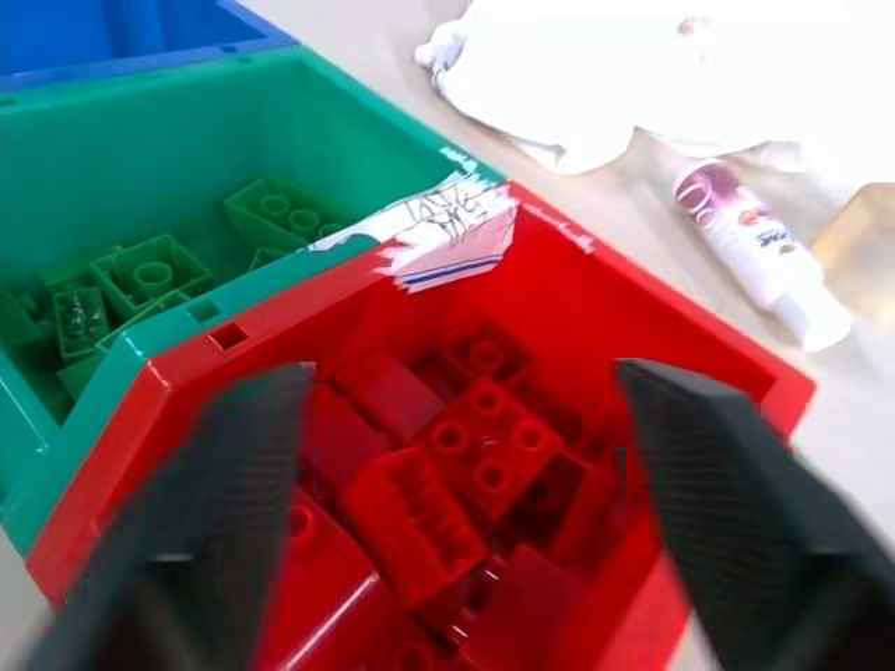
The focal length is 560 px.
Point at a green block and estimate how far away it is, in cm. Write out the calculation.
Position in the image: (134, 276)
Opposite edges: (104, 293), (195, 258)
Size in the image = √((195 − 104)² + (293 − 258)²) = 97 px
Real size ≈ 3.4 cm
Depth = focal length × real size / size in the image = 560 × 3.4 / 97 = 19.6 cm
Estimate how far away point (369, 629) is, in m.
0.130
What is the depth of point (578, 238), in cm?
18.4
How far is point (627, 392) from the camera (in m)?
0.099
